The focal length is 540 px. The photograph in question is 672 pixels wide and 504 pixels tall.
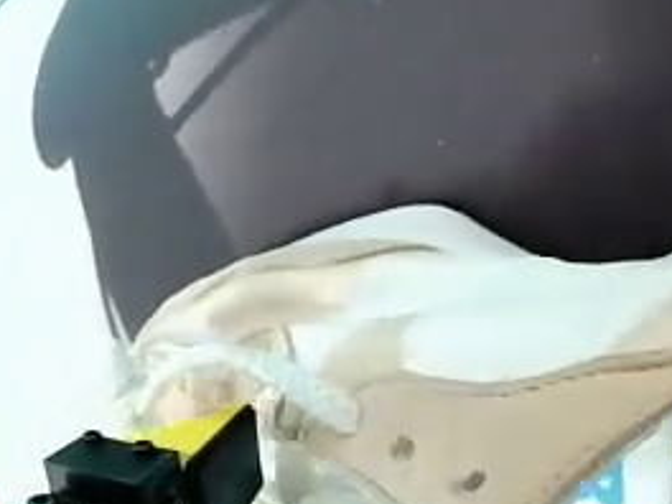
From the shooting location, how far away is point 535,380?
74 millimetres

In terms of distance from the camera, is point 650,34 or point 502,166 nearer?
point 650,34

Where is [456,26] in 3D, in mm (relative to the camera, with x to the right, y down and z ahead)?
(38, -74, 162)

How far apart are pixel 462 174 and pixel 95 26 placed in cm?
25.0

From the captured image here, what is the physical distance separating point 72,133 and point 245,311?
0.234 meters

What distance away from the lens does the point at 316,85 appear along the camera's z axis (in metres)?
0.196

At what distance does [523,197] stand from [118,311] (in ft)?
0.761

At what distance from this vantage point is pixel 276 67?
20.6 centimetres

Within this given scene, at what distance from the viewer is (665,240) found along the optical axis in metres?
0.134

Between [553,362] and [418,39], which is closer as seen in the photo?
[553,362]

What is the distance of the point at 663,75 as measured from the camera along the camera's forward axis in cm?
12.8

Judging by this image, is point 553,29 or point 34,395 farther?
point 34,395

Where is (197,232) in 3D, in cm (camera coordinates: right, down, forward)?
(-6.4, -0.8, 24.2)

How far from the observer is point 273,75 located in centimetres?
20.7

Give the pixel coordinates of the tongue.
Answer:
(512,439)

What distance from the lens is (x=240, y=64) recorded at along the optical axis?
0.217 m

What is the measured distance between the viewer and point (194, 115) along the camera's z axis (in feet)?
0.774

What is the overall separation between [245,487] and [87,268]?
9.59 inches
